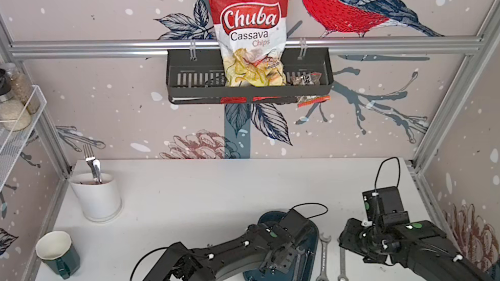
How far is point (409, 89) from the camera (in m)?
1.11
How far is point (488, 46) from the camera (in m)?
0.92
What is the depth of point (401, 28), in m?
0.95
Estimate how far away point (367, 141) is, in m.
1.23
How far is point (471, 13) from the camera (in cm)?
90.9
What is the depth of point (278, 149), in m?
1.25
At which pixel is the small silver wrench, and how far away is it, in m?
(342, 277), 0.972 m
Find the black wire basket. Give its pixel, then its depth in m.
(194, 76), 0.961 m
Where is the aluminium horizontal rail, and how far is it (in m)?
(469, 47), 0.952 m
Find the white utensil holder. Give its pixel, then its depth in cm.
(100, 202), 102.9 cm
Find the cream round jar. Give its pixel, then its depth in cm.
(13, 114), 84.7 cm
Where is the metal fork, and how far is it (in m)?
(93, 162), 1.077 m
